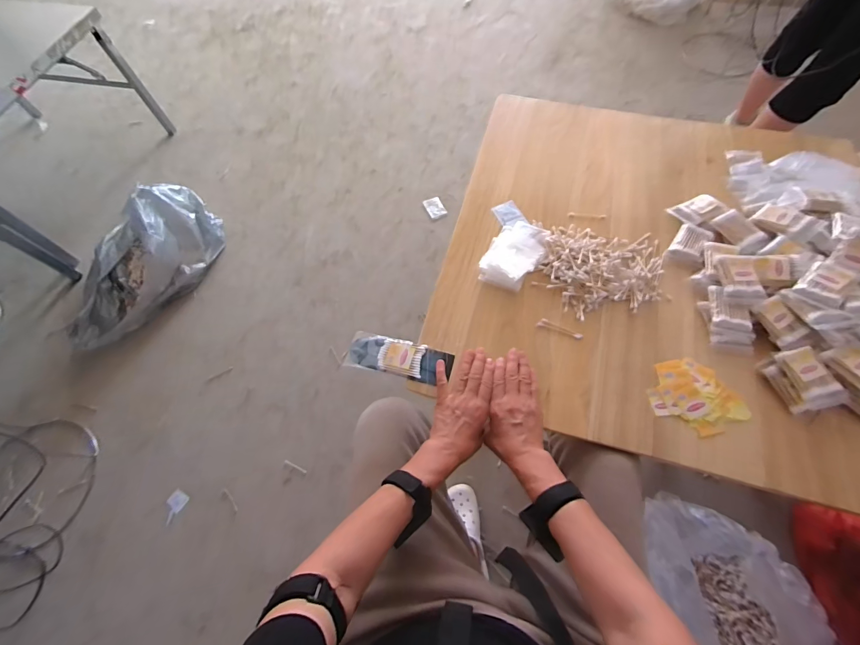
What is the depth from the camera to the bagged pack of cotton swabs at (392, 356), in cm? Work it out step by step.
Edges: (349, 346), (451, 371)
Real size across the line of sight ≈ 17.6 cm
Apparent size = sqrt((451 - 349)^2 + (371 - 346)^2) = 105 px
Focal length ≈ 360 px
Depth = focal length * real size / apparent size = 360 * 17.6 / 105 = 60.3 cm
